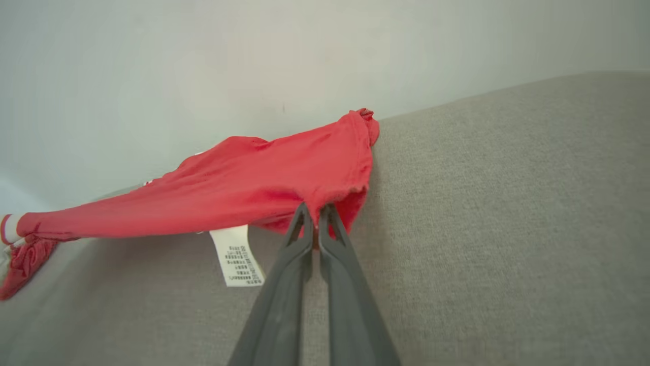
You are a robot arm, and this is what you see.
Taking depth into account, the spot at (402,285) and the spot at (401,40) are 42 cm apart.
The spot at (60,74) sits 55 cm from the camera.
Of the two, the spot at (402,285) and the spot at (69,90), the farther is the spot at (69,90).
